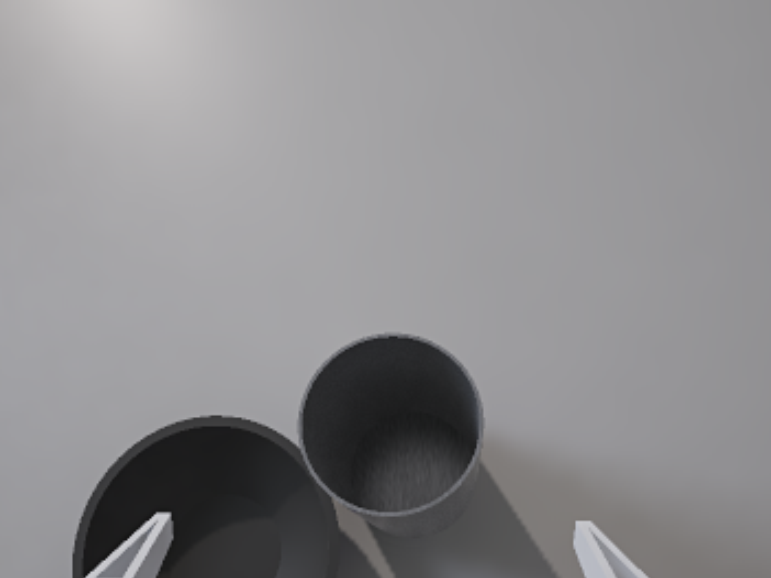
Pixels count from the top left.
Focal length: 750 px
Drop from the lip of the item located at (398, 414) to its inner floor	8.8 centimetres
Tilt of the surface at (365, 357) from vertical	0 deg
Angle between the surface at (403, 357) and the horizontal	90 deg
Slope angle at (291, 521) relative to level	33 deg
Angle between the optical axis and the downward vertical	24 deg
